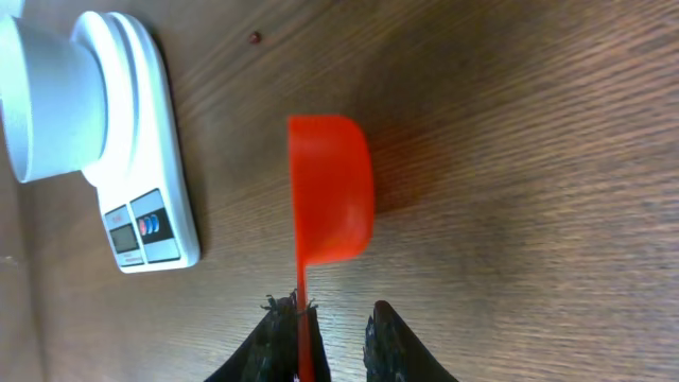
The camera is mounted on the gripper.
The side offset from the fingertips to the scale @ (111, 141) works out to 17.4 centimeters to the left.
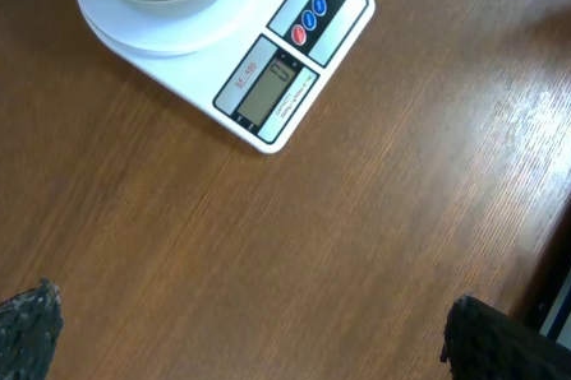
The side offset from the fingertips to the scale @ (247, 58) works out to 1.0 centimeters to the left.
